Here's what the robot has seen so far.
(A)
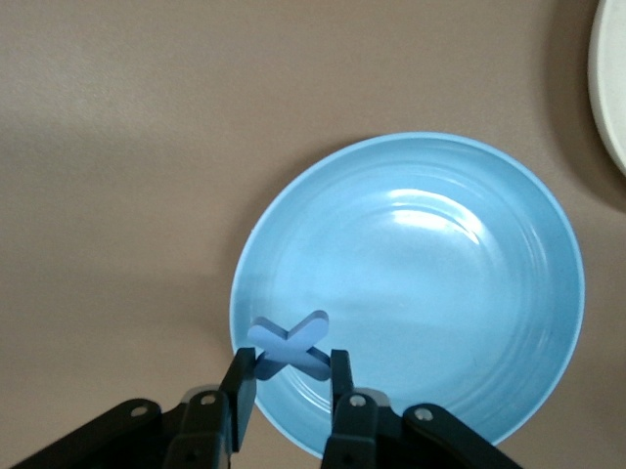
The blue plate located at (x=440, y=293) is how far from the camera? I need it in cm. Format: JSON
{"answer_cm": 22.9}
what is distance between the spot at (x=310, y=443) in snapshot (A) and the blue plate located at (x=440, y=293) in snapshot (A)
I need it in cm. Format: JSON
{"answer_cm": 11.6}
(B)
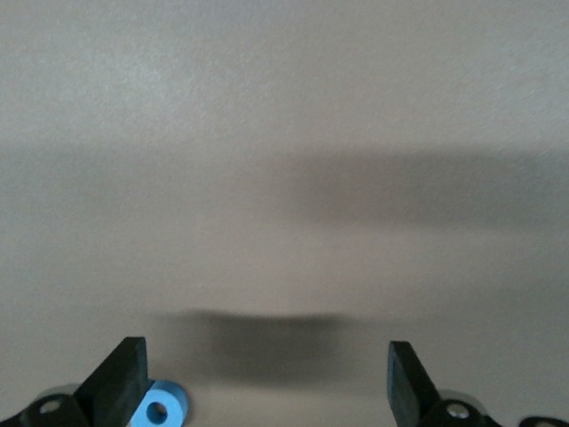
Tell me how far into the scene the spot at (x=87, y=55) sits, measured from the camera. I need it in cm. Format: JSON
{"answer_cm": 16.4}
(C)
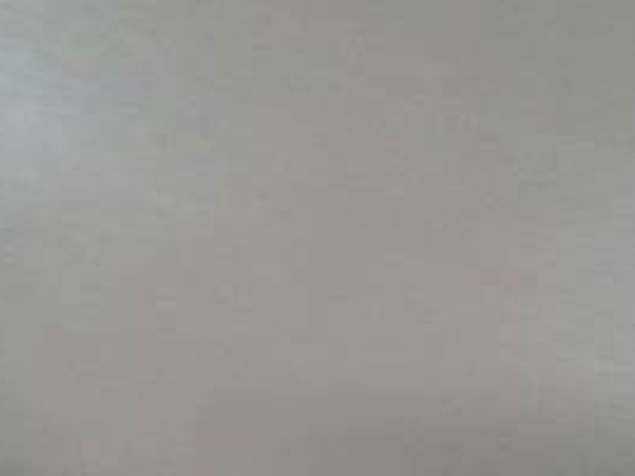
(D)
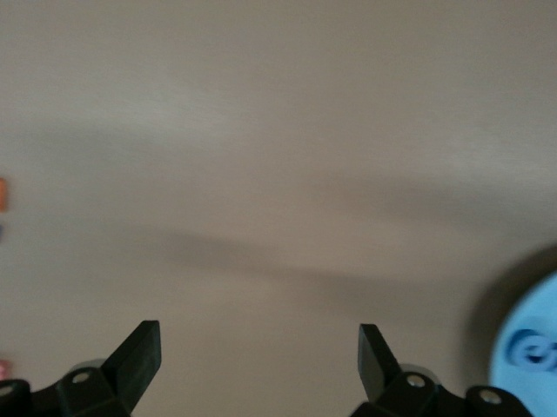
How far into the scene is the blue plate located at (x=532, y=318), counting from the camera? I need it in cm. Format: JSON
{"answer_cm": 26.1}
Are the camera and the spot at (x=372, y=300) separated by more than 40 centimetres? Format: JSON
{"answer": false}
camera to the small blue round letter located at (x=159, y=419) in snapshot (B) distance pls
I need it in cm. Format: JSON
{"answer_cm": 19.0}
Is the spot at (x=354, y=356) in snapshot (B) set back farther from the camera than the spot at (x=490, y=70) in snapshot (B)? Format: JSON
{"answer": true}
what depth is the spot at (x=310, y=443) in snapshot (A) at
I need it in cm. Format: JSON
{"answer_cm": 21.7}
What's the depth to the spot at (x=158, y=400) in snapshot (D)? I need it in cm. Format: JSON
{"answer_cm": 31.2}
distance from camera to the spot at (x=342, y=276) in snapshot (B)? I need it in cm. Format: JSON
{"answer_cm": 17.4}
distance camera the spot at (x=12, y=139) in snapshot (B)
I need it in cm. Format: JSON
{"answer_cm": 17.3}
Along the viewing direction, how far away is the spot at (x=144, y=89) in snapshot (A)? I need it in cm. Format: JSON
{"answer_cm": 20.0}
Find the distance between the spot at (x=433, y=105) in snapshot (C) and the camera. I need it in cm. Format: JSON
{"answer_cm": 24.4}
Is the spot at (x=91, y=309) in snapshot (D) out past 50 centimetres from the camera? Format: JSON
{"answer": false}
